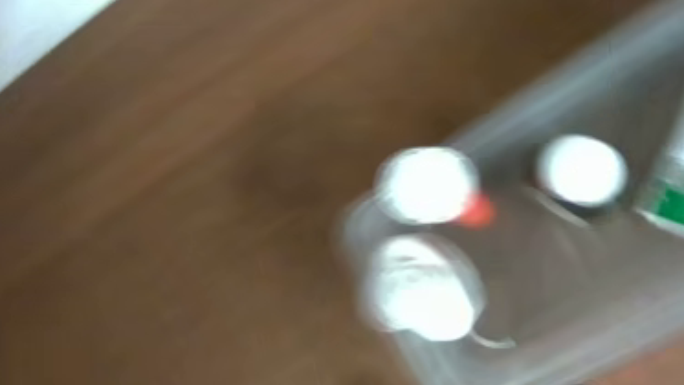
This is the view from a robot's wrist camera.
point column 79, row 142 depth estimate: 20.1 inches
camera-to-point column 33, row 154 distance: 20.7 inches
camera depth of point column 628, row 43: 14.9 inches
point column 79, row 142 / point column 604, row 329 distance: 17.0 inches
